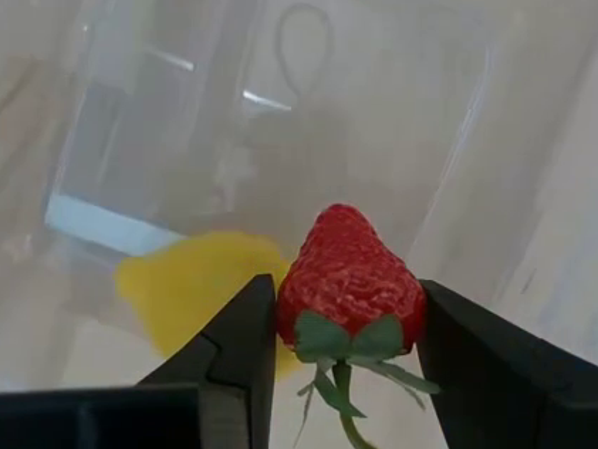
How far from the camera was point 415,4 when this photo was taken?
0.147m

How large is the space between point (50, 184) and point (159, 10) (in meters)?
0.068

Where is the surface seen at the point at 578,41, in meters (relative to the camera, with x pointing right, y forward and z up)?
(0.092, 0.149, 0.060)

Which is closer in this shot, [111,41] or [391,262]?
[391,262]

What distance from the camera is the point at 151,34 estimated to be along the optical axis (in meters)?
0.148

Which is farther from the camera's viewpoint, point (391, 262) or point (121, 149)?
point (121, 149)

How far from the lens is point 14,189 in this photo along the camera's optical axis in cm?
15.5

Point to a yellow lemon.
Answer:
(192, 296)

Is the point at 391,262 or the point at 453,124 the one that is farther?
the point at 453,124

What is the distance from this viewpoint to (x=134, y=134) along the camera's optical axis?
15.3 centimetres

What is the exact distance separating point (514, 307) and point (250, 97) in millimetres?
117

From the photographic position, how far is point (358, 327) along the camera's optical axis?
8.8 cm

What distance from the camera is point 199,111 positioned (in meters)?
0.152

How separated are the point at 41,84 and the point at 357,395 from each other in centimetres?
15.2

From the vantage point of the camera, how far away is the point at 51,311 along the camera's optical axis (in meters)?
0.162

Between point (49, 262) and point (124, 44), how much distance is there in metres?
0.078

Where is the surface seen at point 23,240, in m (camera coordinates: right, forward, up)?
(-0.095, 0.158, -0.006)

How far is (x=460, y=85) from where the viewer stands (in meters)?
0.151

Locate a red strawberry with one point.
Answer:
[348,277]
